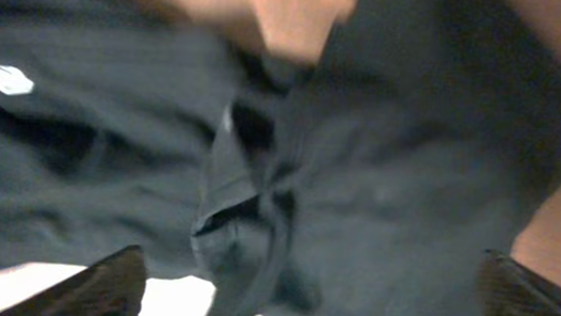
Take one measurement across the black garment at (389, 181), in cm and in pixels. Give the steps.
Real size: about 20.8 cm
Edge pixels: (239, 97), (509, 248)
Size in the image = sqrt((509 - 239)^2 + (248 - 97)^2) = 309 px
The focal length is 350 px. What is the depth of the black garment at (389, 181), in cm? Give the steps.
Distance from the camera = focal length * real size / size in the image = 350 * 20.8 / 309 = 23.6 cm
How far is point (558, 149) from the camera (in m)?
0.234
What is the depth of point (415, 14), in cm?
21.3
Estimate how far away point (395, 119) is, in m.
0.219
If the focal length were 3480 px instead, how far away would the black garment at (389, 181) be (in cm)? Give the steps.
Distance from the camera = focal length * real size / size in the image = 3480 * 20.8 / 309 = 234.3 cm
